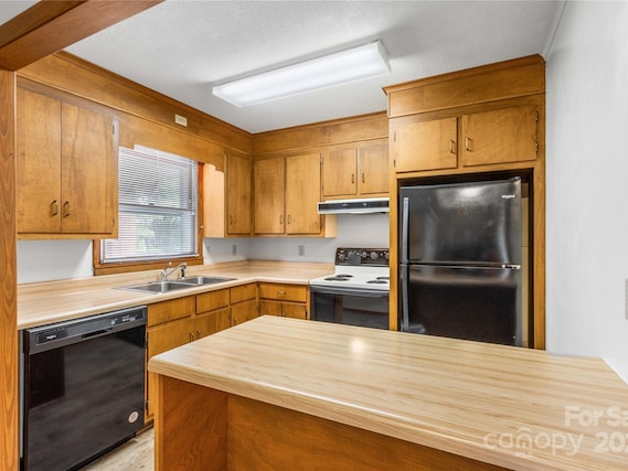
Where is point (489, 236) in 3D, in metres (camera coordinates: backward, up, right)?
(-2.30, -0.01, 1.17)

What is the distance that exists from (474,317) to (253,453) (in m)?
1.70

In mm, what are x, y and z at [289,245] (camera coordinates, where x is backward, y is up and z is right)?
(-4055, -114, -276)

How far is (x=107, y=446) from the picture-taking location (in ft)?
6.80

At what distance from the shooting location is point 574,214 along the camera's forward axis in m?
1.49

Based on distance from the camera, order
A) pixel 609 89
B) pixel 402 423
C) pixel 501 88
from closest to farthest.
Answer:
pixel 402 423 < pixel 609 89 < pixel 501 88

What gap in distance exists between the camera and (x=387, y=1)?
167cm

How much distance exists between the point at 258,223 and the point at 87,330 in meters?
2.17

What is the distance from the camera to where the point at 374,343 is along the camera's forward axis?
1274mm

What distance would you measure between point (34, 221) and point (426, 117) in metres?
2.64

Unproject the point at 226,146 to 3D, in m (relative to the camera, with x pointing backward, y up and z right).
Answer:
(-3.63, 0.92, -0.89)

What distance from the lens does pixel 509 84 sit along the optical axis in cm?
230

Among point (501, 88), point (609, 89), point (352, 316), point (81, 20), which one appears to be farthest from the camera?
point (352, 316)

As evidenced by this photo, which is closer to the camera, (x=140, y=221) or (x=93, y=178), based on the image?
(x=93, y=178)

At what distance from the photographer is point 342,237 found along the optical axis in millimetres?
3714

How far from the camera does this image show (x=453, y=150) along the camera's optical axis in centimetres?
247

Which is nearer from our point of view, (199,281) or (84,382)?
(84,382)

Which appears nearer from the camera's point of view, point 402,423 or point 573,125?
point 402,423

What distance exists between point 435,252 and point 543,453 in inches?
74.7

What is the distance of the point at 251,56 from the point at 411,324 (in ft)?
6.97

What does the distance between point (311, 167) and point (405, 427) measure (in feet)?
10.1

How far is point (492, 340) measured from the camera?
230 centimetres

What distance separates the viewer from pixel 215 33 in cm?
195
